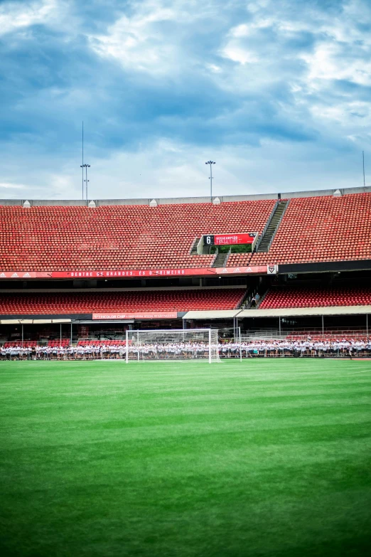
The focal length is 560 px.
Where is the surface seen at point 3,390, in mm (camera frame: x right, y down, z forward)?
(-4815, 2978, 14930)

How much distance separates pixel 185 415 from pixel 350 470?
415 cm

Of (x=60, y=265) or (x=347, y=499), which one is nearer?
(x=347, y=499)

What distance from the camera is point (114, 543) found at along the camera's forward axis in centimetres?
450

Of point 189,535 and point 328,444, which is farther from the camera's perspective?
point 328,444

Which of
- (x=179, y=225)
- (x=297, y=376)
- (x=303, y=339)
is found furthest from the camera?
(x=179, y=225)

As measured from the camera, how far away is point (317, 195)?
52156 mm

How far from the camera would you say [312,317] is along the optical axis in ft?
126

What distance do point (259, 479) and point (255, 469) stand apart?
0.40 metres

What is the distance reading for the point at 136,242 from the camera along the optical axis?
1845 inches

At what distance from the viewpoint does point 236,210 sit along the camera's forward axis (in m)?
50.6

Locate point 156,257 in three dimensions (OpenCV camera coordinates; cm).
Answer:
(-227, -169, 4450)

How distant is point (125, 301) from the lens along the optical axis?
43.1 metres

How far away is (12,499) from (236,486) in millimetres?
2268

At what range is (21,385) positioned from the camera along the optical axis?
16594 millimetres

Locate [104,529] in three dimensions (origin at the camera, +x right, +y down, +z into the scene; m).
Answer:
(-0.69, 2.13, 4.79)

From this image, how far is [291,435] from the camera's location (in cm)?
807

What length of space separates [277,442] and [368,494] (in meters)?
2.28

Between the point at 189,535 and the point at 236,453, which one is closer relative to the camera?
the point at 189,535

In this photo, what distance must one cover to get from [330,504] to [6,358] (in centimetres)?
3518

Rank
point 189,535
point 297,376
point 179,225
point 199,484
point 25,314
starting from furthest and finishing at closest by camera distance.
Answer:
point 179,225, point 25,314, point 297,376, point 199,484, point 189,535

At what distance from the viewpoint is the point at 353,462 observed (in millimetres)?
6590

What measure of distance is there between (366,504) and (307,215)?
1718 inches
